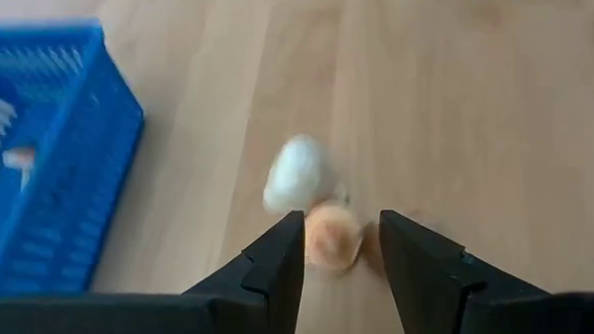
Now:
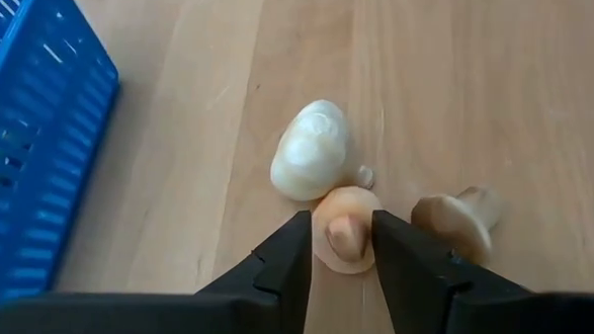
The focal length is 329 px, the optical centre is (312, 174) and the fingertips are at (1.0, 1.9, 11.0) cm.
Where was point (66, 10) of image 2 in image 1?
[107, 69]
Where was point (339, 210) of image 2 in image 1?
[320, 220]
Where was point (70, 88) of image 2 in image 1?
[108, 128]
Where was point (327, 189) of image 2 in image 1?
[307, 206]
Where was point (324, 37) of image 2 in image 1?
[311, 82]
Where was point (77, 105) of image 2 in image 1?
[112, 140]
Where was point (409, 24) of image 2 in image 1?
[381, 72]
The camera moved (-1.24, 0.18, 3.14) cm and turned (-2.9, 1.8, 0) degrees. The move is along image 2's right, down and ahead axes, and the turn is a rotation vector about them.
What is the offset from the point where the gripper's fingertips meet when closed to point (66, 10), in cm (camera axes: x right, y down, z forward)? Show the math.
Match in image 1: (107, 69)
Lens distortion: small
With the camera's turn undone = (107, 69) rotated by (2.9, -1.8, 0) degrees = (88, 48)
Disparity in y = 48 - 10 = 38 px
Pixels from centre = 48 - 174 = -126 px
Depth = (focal length * move down - pixels from centre * move ahead) / disparity = (329 * 0.18 - (-126) * 3.14) / 38 = (59.22 - (-395.64)) / 38 = 454.86 / 38 = 12.0 cm
Right of the camera ~ -9.1 cm
Down from the camera ~ -6.1 cm
Offset = (right, down, depth) - fingertips = (-9.1, -6.1, 12.0) - (1.0, 1.9, 11.0) = (-10.1, -8.0, 1.0) cm
Between the fingers? no
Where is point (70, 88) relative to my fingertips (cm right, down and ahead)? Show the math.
Match in image 1: (108, 128)
Lens distortion: small
With the camera's turn undone = (108, 128) rotated by (2.9, -1.8, 0) degrees = (92, 110)
Disparity in x = 92 - 70 = 22 px
Pixels from centre = 92 - 312 = -220 px
Depth = (focal length * move right - pixels from centre * move ahead) / disparity = (329 * (-1.24) - (-220) * 3.14) / 22 = (-407.96 - (-690.8)) / 22 = 282.84 / 22 = 12.9 cm
Right of the camera = (x - centre x) * depth / focal length = (70 - 312) * 12.9 / 329 = -9.5 cm
Down from the camera = (y - centre y) * depth / focal length = (88 - 174) * 12.9 / 329 = -3.4 cm
Offset = (right, down, depth) - fingertips = (-9.5, -3.4, 12.9) - (1.0, 1.9, 11.0) = (-10.5, -5.3, 1.9) cm
Between the fingers? no
